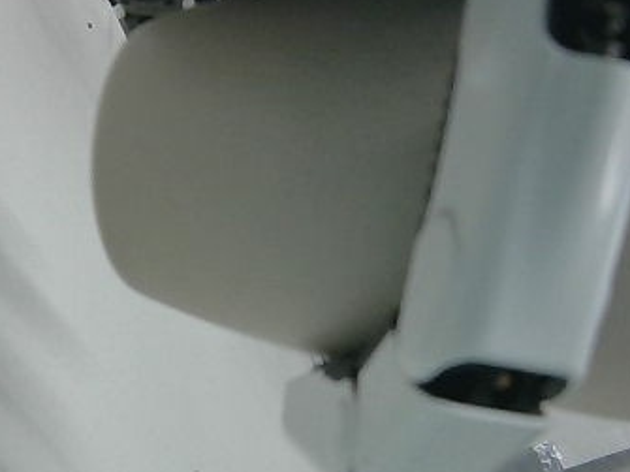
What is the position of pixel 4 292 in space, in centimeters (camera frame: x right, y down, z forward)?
(-10.9, 2.0, 30.1)

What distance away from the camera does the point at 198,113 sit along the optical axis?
0.372 feet

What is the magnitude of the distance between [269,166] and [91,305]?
278 mm

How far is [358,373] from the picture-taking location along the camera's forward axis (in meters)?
0.11

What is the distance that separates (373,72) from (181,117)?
2.7cm

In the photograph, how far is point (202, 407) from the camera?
46.1 centimetres

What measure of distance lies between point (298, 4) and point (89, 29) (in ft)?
1.42

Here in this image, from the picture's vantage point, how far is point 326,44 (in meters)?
0.11

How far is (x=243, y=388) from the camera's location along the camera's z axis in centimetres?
55.0

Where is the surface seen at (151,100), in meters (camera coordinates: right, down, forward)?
(-0.023, -0.019, 0.119)

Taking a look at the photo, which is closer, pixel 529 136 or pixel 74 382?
pixel 529 136

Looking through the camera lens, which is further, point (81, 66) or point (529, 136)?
point (81, 66)

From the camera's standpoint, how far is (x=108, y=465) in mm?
330

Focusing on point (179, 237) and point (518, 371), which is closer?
point (518, 371)

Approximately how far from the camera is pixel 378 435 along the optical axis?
10.2 centimetres

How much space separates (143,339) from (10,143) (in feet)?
0.39

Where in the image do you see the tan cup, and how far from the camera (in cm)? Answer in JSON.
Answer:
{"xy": [267, 181], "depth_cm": 10.9}

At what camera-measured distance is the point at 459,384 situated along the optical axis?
0.09 metres
